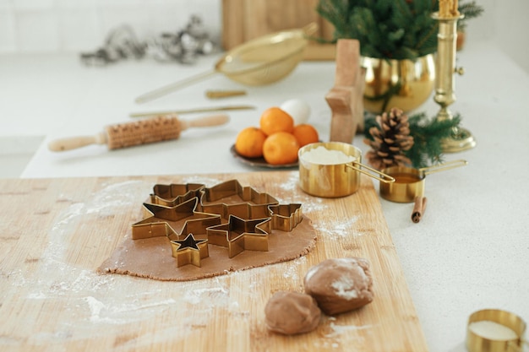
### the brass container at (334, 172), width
0.08 m

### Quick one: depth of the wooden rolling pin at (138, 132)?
1.70 m

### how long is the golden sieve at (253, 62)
0.39 m

